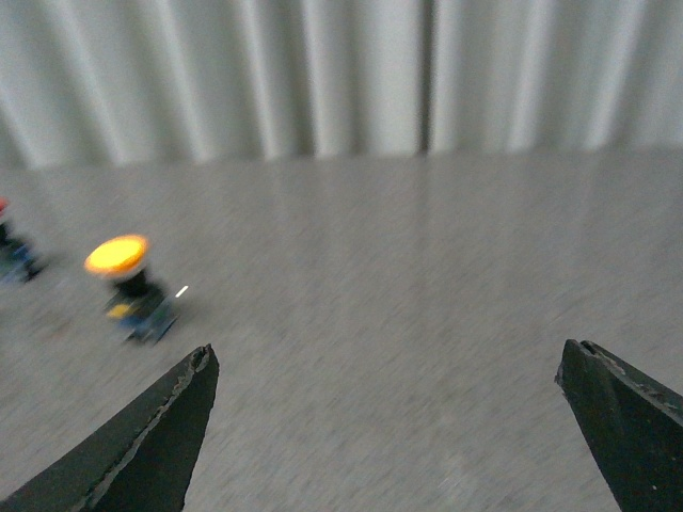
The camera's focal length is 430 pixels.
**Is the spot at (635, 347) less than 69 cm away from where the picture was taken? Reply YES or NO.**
YES

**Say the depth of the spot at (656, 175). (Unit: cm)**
51.9 cm

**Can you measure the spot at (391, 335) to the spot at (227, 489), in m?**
0.148 m

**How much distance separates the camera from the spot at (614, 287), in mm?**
344 mm

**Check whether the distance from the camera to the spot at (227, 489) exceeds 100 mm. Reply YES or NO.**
YES

